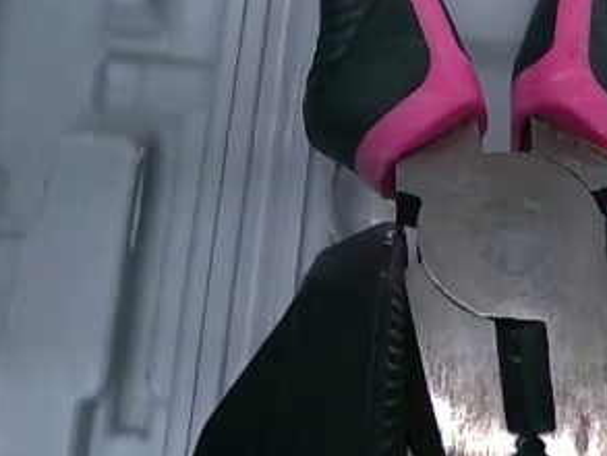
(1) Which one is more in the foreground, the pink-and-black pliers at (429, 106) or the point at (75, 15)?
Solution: The pink-and-black pliers at (429, 106)
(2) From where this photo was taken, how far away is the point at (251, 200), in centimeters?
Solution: About 16.4 centimeters
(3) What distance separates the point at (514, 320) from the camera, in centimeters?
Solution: About 8.0 centimeters
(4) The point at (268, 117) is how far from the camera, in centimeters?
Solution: About 16.5 centimeters
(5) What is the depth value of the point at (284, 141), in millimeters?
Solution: About 164 millimeters
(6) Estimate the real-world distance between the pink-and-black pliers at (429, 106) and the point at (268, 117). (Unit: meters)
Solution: About 0.075 meters
